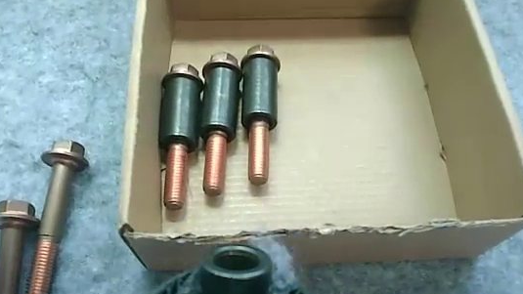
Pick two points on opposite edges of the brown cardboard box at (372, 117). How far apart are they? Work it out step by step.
Actual size ≈ 15.2 cm
Opposite edges: (127, 117), (517, 117)
Size in pixels = 517 - 127 = 390 px
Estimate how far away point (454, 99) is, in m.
0.214
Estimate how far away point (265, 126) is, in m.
0.215
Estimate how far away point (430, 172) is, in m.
0.221
